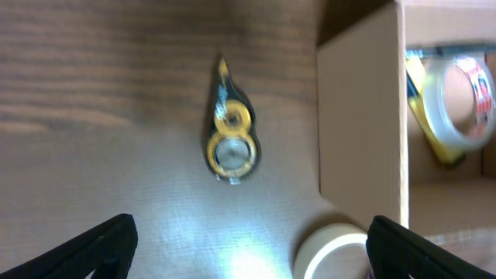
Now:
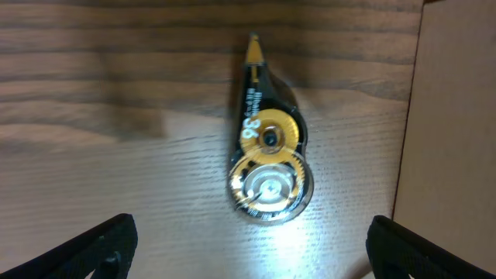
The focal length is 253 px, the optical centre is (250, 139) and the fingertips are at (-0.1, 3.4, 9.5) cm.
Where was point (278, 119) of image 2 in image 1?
[238, 108]
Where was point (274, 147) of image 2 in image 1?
[236, 127]
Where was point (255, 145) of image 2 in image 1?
[224, 125]
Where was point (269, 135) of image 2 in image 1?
[232, 119]
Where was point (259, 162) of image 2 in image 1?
[226, 137]
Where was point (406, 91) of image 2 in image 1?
[314, 99]
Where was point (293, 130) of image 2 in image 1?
[247, 117]
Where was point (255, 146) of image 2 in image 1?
[224, 125]
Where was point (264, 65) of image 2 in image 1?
[229, 76]
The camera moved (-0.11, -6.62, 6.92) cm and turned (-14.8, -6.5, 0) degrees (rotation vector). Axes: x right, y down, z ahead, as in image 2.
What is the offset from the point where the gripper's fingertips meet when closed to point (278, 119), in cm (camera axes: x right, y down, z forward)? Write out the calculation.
Match in image 1: (238, 108)
Lens distortion: small
Without the rotation = (238, 108) rotated by (14.8, 6.5, 0) degrees = (267, 38)
Disparity in y = 38 - 119 = -81 px
Pixels from centre = 38 - 139 = -101 px
Depth = (focal length · move down - pixels from centre · move ahead) / disparity = (253 · (-6.62) - (-101) · 6.92) / (-81) = (-1674.86 - (-698.92)) / (-81) = -975.94 / (-81) = 12.0 cm
Right of the camera = (x - centre x) · depth / focal length = (278 - 250) · 12.0 / 253 = 1.3 cm
Down from the camera = (y - centre y) · depth / focal length = (119 - 139) · 12.0 / 253 = -0.9 cm
Offset = (right, down, depth) - fingertips = (1.3, -0.9, 12.0) - (-0.1, 3.4, 9.5) = (1.4, -4.3, 2.5) cm
Between the fingers? no
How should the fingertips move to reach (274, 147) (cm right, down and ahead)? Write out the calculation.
Match in image 1: (236, 127)
Lens distortion: small
Without the rotation = (236, 127) rotated by (14.8, 6.5, 0) degrees = (265, 59)
Disparity in y = 59 - 147 = -88 px
Pixels from centre = 59 - 139 = -80 px
Depth = (focal length · move down - pixels from centre · move ahead) / disparity = (253 · (-6.62) - (-80) · 6.92) / (-88) = (-1674.86 - (-553.6)) / (-88) = -1121.26 / (-88) = 12.7 cm
Right of the camera = (x - centre x) · depth / focal length = (274 - 250) · 12.7 / 253 = 1.2 cm
Down from the camera = (y - centre y) · depth / focal length = (147 - 139) · 12.7 / 253 = 0.4 cm
Offset = (right, down, depth) - fingertips = (1.2, 0.4, 12.7) - (-0.1, 3.4, 9.5) = (1.3, -3.0, 3.2) cm
Between the fingers? no
